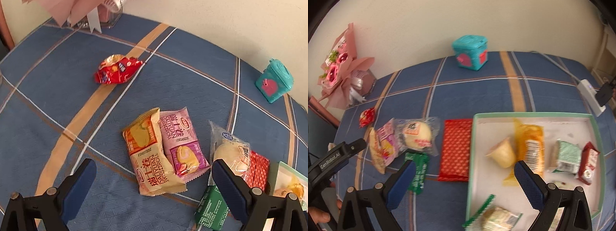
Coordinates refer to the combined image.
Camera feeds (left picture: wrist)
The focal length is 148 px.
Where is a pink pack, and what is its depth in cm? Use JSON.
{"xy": [183, 144], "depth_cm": 18.0}
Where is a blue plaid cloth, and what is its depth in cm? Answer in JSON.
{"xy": [33, 122], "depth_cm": 19.2}
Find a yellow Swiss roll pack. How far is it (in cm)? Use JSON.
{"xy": [151, 154], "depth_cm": 16.0}
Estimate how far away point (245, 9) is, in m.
0.23
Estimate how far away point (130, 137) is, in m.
0.18
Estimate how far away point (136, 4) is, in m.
0.34
